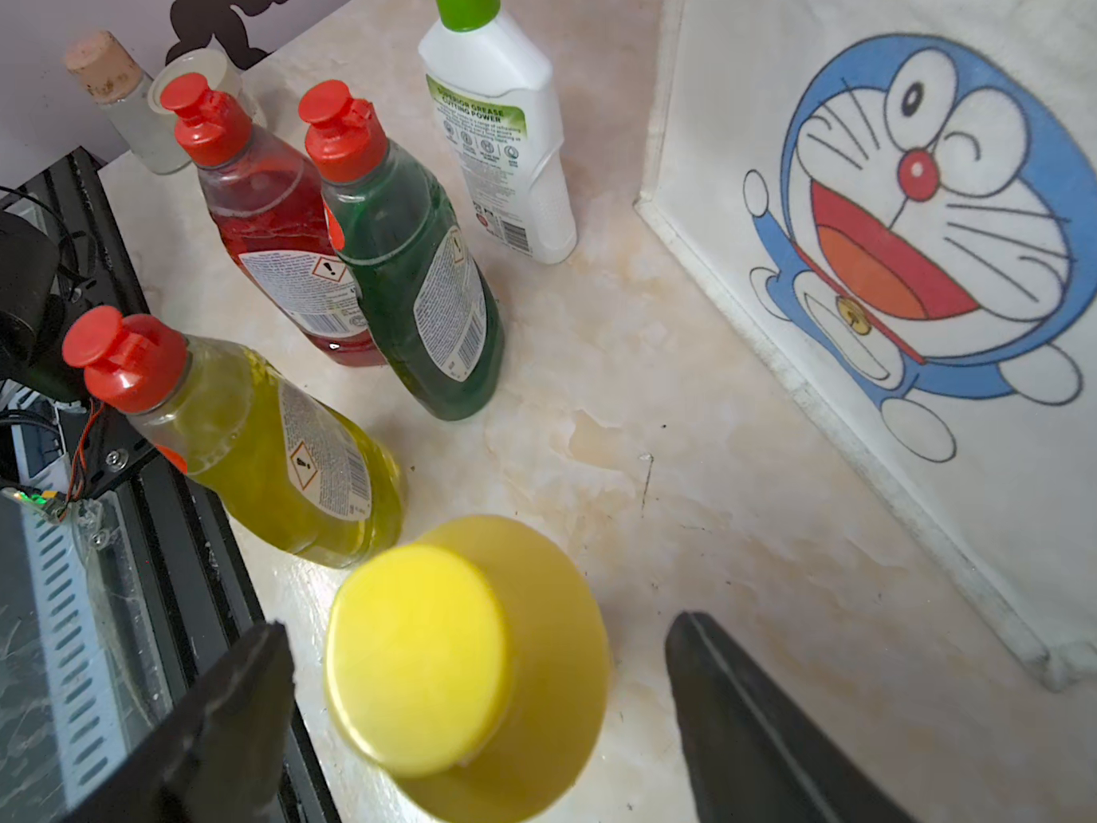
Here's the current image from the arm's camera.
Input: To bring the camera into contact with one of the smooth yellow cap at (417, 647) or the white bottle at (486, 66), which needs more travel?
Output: the white bottle
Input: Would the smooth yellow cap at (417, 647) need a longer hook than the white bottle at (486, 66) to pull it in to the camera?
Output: no
